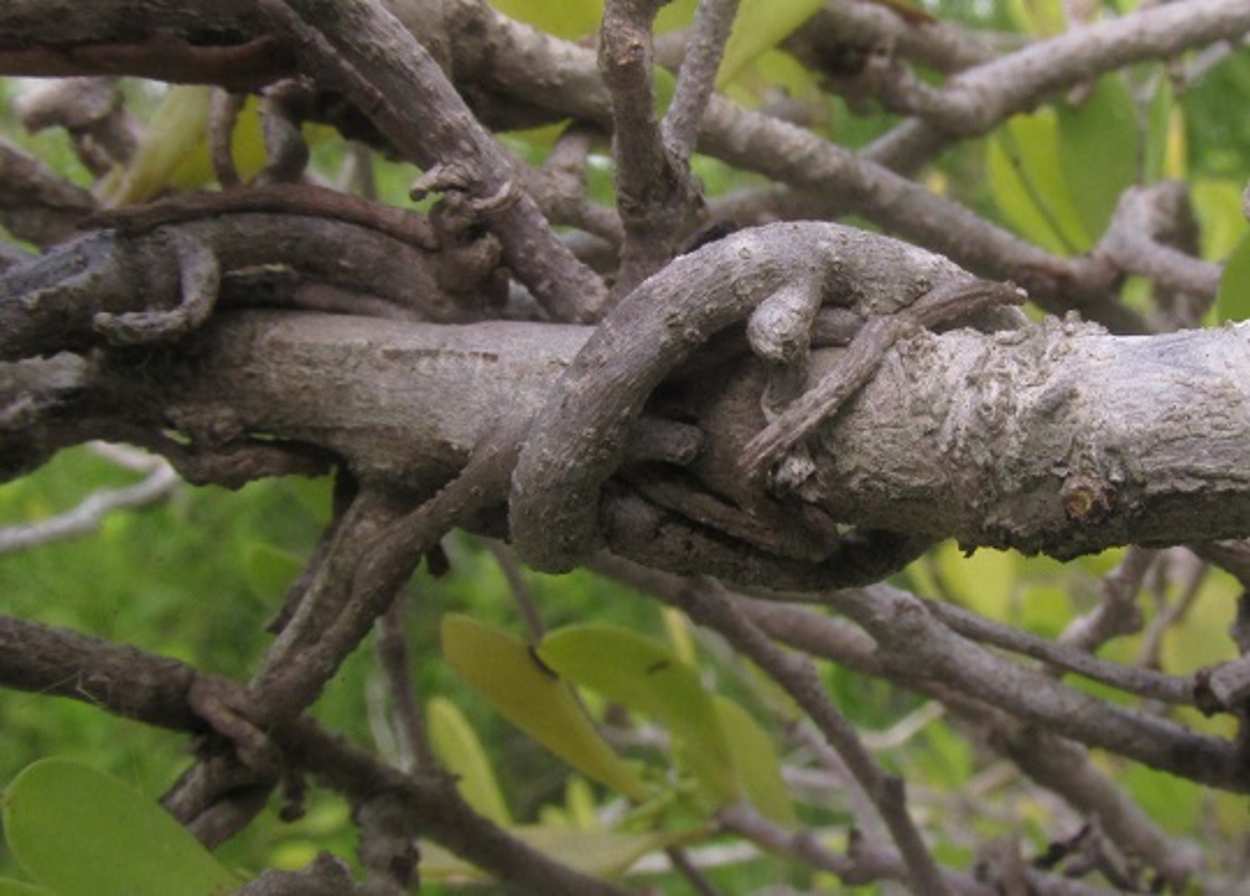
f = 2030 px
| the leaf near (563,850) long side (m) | 0.058 |
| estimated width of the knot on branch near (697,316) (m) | 0.049 |
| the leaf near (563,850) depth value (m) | 0.422 |
